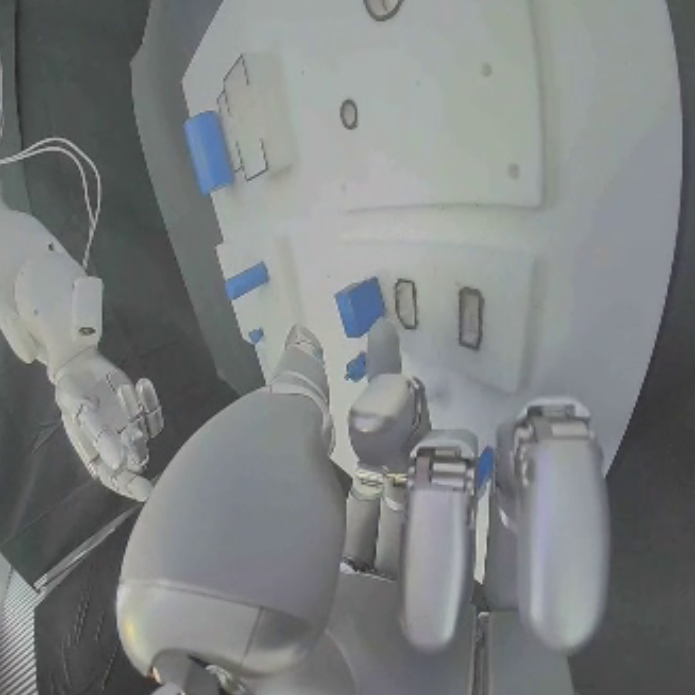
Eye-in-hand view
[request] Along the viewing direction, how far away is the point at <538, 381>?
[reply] 11.7 centimeters.
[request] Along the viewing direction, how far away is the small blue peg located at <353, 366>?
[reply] 20.7 centimeters.
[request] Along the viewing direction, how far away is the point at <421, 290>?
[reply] 14.5 centimeters.
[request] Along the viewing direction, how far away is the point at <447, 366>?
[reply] 14.9 centimeters.
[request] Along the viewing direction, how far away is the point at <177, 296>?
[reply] 104.6 centimeters.
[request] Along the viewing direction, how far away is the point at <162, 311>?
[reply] 100.3 centimeters.
